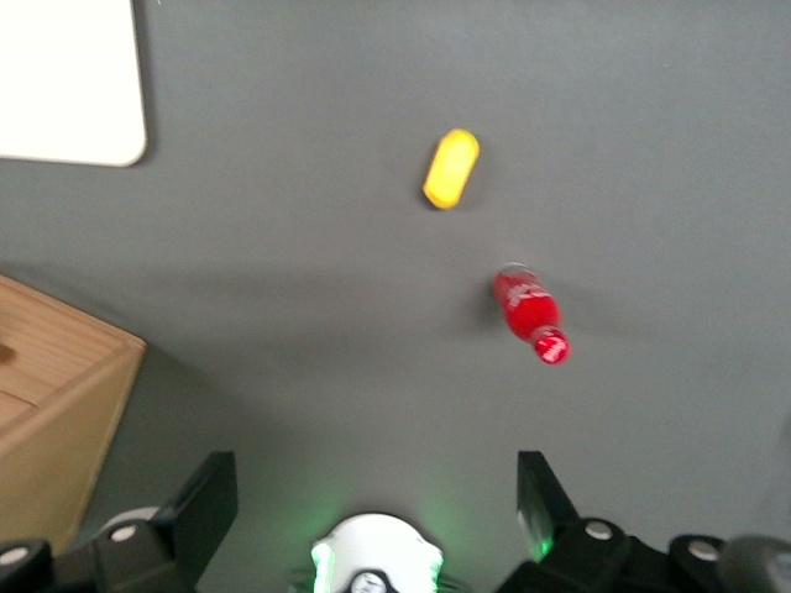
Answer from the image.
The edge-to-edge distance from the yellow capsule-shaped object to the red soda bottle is 9.8 centimetres.
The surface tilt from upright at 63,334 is 0°.
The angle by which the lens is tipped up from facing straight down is 19°.
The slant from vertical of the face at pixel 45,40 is 89°.
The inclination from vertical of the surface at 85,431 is 1°.
